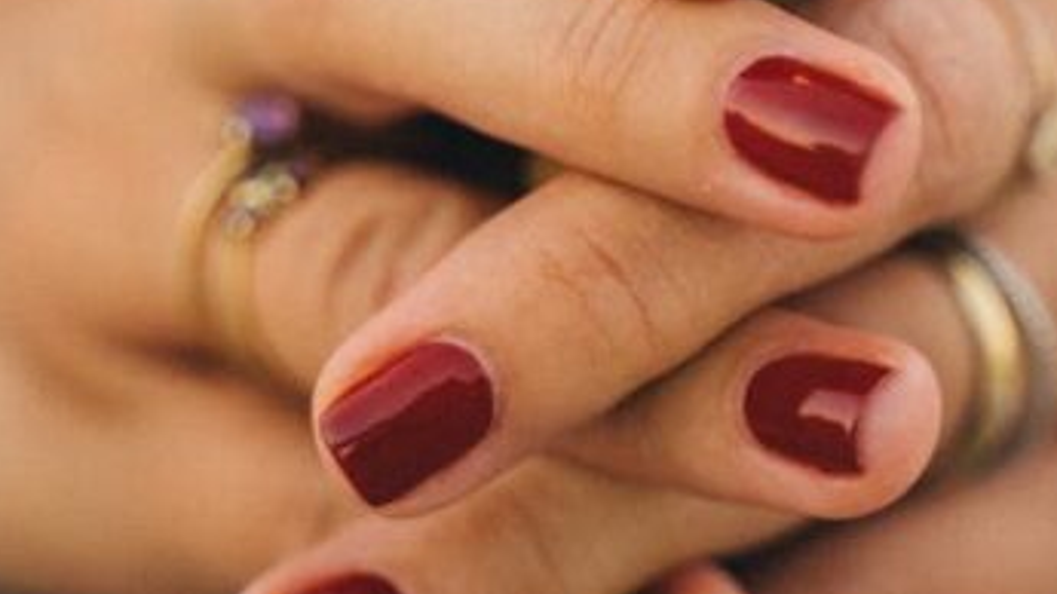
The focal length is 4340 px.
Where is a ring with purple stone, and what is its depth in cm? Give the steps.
Location: (240, 218)
Edge pixels: (219, 350), (271, 90)
Apparent size = √((271 − 219)² + (350 − 90)²) = 265 px
Real size ≈ 2.1 cm
Depth = focal length × real size ÷ apparent size = 4340 × 2.1 ÷ 265 = 34.4 cm
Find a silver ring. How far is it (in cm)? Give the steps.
Location: (1000, 353)
Edge pixels: (975, 231), (1018, 457)
Apparent size = √((1018 − 975)² + (457 − 231)²) = 230 px
Real size ≈ 1.9 cm
Depth = focal length × real size ÷ apparent size = 4340 × 1.9 ÷ 230 = 35.9 cm
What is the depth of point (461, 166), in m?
0.349
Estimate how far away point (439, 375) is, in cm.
31.3
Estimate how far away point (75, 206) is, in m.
0.359
